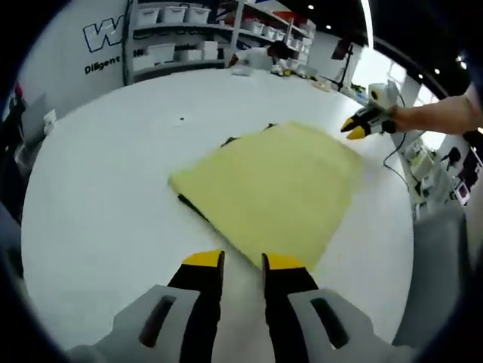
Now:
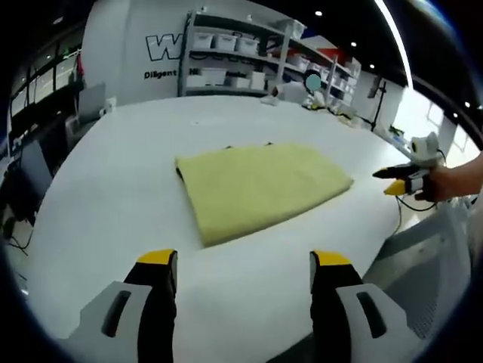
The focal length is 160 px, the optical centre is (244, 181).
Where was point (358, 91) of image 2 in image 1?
[314, 51]
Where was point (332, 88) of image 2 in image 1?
[288, 50]
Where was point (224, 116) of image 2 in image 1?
[209, 101]
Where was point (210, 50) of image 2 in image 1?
[156, 25]
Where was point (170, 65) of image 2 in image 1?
[112, 52]
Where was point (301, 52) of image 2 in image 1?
[255, 16]
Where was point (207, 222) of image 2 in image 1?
hidden
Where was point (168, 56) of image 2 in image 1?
[109, 42]
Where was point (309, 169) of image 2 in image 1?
[350, 171]
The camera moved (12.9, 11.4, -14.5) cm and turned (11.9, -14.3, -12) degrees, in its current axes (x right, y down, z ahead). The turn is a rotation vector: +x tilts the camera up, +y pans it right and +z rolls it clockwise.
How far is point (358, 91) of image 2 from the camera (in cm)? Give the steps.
Match in image 1: (314, 51)
Lens distortion: too large to triangulate
Depth ≈ 360.8 cm
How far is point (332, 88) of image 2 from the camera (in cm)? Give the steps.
Match in image 1: (288, 50)
Lens distortion: too large to triangulate
Depth ≈ 330.7 cm
